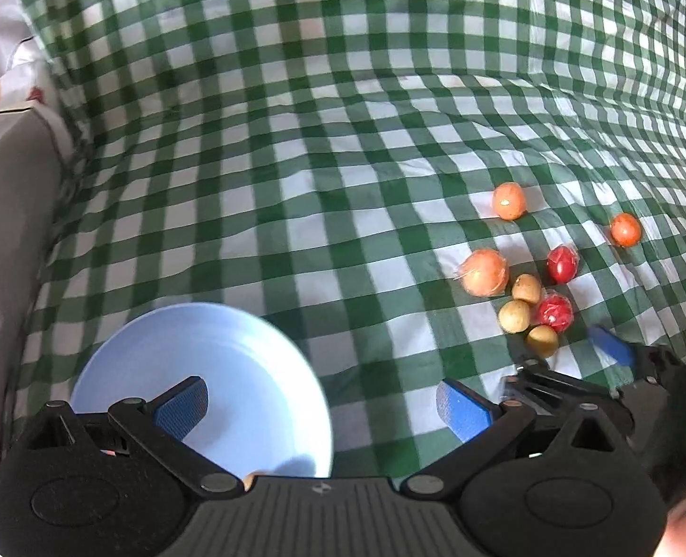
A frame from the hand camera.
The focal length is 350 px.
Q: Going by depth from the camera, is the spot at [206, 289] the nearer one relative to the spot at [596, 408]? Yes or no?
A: no
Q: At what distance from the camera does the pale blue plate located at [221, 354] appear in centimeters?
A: 23.6
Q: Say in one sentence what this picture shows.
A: A black gripper with blue pads is held over a green and white checkered cloth that has a light-blue plate and several small round orange, red and tan items on it.
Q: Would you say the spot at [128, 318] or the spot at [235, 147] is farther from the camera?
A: spot at [235, 147]
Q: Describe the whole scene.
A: A green and white checkered cloth covers the surface, with a round light-blue plate at the lower left. To the right is a loose group of small round items in orange, red and tan, some of which look wrapped in clear plastic. Black gripper fingers with blue pads reach in from the bottom, and another dark gripper-like device is visible at the lower right.
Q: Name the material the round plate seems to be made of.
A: Smooth plastic, by the look of it.
